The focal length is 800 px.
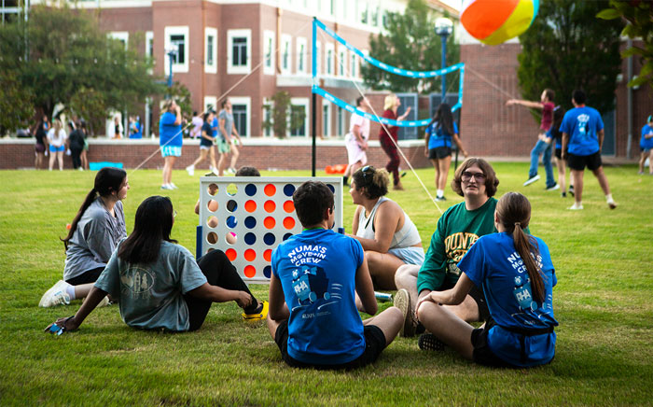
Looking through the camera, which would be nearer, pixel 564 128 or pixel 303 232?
pixel 303 232

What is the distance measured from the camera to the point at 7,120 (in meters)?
32.6

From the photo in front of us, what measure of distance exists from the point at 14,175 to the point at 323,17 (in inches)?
1295

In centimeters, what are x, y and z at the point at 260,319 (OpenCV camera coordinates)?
(-49, 86, 591)

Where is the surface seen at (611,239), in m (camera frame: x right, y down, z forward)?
(3.66, 0.46, 10.25)

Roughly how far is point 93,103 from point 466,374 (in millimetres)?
33313

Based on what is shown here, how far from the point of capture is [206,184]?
22.0 ft

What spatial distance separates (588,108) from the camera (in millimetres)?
13586

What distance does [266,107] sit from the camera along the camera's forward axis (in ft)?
147

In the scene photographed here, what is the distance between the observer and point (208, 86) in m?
44.6

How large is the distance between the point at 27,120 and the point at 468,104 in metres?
19.8

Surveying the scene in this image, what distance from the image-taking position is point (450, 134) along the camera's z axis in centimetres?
1516

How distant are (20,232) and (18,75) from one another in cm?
2940

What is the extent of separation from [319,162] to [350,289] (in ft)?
74.1

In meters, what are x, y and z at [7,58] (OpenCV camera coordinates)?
(-15.57, -7.09, 39.00)

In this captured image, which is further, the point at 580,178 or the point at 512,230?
the point at 580,178

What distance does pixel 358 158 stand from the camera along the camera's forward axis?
16969mm

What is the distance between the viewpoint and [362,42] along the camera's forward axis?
57656 mm

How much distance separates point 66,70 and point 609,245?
3354 centimetres

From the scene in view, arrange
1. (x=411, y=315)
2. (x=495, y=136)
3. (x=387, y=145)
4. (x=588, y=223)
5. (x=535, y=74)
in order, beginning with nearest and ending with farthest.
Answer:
(x=411, y=315) → (x=588, y=223) → (x=387, y=145) → (x=535, y=74) → (x=495, y=136)

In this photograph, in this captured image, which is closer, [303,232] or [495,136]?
[303,232]

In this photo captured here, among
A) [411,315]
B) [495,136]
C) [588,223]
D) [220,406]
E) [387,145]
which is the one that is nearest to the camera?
[220,406]

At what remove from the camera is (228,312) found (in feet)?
20.6
